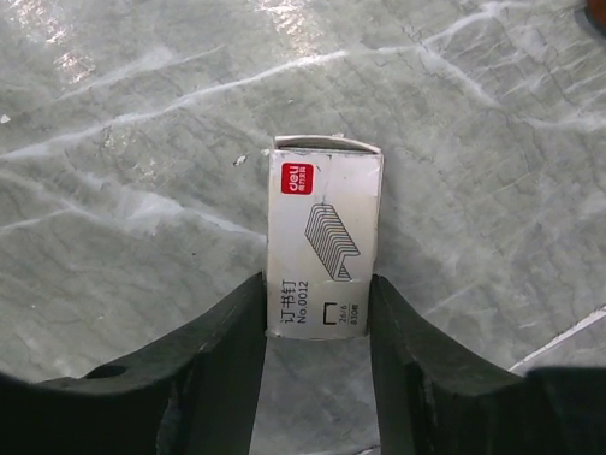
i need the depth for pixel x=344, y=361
0.161 meters
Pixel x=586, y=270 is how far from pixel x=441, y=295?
0.051 meters
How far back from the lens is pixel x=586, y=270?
0.154 meters
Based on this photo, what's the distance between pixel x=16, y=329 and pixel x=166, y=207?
0.064 meters
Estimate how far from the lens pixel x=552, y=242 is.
0.152 meters
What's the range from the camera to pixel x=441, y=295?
0.156 meters
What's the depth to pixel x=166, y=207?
0.147 meters
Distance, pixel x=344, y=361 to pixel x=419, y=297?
0.033 meters
